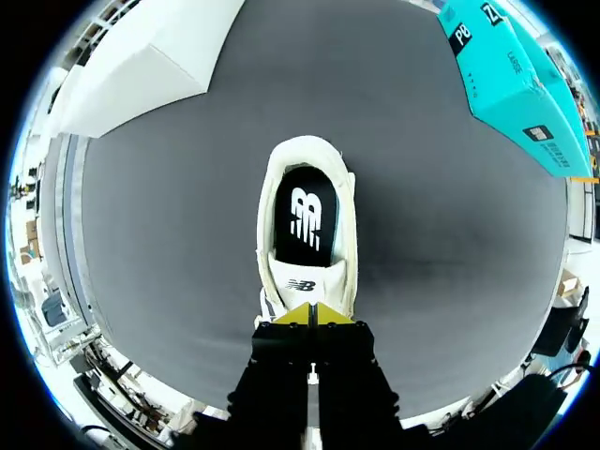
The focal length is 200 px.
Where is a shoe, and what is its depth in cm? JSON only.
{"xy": [307, 252], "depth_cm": 19.5}
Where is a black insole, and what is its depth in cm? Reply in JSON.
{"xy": [307, 199], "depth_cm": 18.5}
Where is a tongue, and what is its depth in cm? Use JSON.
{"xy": [301, 285], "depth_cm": 13.0}
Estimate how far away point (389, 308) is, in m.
0.242
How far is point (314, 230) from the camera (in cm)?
19.0
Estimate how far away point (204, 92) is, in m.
0.198
